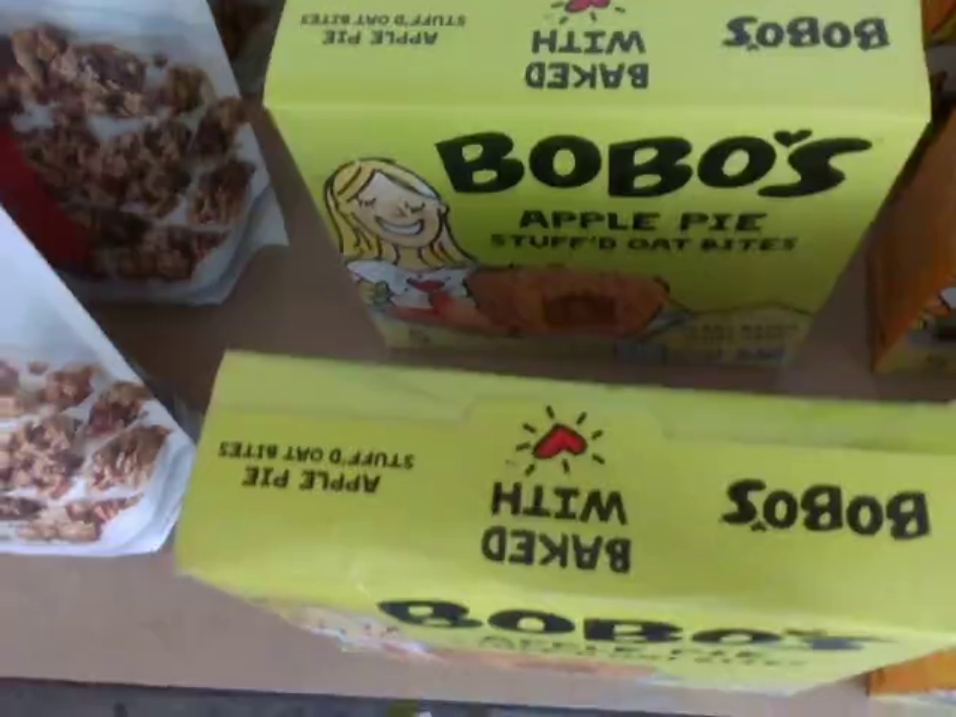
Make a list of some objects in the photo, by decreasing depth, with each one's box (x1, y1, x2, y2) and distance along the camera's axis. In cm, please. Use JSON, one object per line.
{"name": "orange box", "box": [869, 114, 956, 372], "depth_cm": 30.2}
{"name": "white granola bag", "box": [0, 0, 287, 303], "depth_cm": 28.2}
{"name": "white granola bag", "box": [0, 211, 194, 556], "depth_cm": 28.1}
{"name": "orange box", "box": [868, 651, 956, 695], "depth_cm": 24.2}
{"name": "yellow-green snack box", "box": [266, 0, 929, 364], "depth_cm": 23.0}
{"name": "yellow-green snack box", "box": [176, 353, 956, 692], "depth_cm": 17.3}

